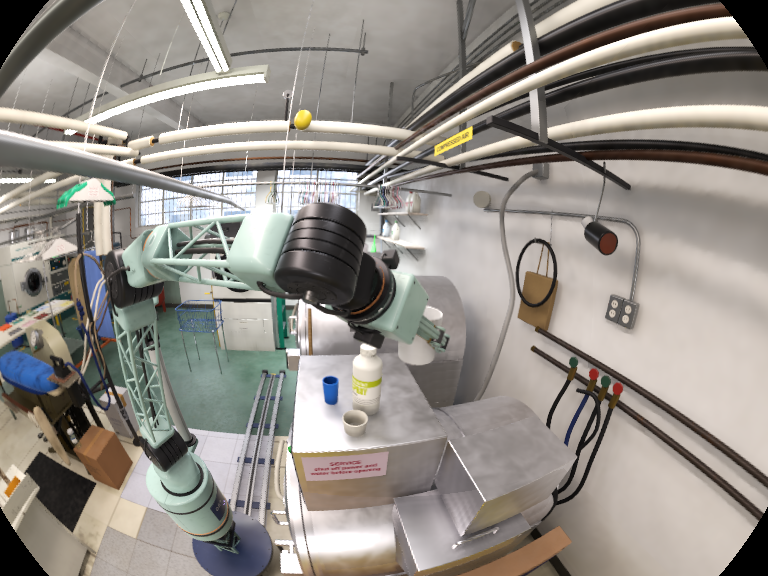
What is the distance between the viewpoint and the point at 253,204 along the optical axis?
7.25 metres

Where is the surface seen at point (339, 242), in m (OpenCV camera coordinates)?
(-0.041, -0.042, 0.243)

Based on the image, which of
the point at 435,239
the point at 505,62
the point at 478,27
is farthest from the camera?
the point at 435,239

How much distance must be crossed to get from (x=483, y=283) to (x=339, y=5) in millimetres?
2806

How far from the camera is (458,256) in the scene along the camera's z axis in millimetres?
2482

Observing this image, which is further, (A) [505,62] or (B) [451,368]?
(B) [451,368]

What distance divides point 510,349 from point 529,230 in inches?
32.67

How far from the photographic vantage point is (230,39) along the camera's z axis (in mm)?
1575

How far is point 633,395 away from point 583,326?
1.517 feet

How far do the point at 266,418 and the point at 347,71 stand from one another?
4170mm

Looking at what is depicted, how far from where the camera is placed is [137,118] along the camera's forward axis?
259.7 cm

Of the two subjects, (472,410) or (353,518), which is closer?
(353,518)

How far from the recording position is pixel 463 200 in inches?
92.45

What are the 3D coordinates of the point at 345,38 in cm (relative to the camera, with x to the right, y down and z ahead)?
(-40.3, -261.1, 190.0)

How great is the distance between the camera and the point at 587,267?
1.09 metres

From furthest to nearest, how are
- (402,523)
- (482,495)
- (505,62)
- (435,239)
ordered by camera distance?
(435,239), (505,62), (402,523), (482,495)

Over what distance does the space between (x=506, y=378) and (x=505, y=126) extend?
167.4 centimetres

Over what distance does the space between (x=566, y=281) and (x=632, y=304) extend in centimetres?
46.1

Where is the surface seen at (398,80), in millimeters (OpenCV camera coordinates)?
(197, -2818, 2852)

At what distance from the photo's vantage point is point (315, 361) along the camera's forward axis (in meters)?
0.88

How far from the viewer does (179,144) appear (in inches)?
149.23

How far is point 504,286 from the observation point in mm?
1802

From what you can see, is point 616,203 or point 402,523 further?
point 616,203
